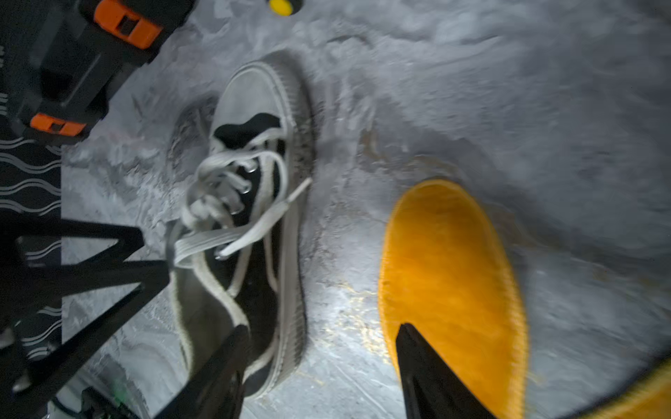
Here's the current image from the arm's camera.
Ignoring left-right and up-down, how far ahead of the fingers along the approach axis is the black tool case located at 82,37? I need it in cm. Reply in plain English.
Answer: The along-axis distance from the fingertips to the black tool case located at 82,37 works out to 23.7cm.
How far is the black tool case located at 82,37 displaced vertically from the end effector's aim, in the end effector frame? I need it in cm. Reply in plain English.
Answer: Aligning the fingers with the black tool case located at 82,37, as seen in the wrist camera, takes a vertical move of 12.6cm up.
Left/right offset of the black tool case located at 82,37 with respect to the end effector? I need it in cm. Reply in plain English.
Answer: I need to move sideways to line up with the black tool case located at 82,37, and the move is 26.5cm to the left.
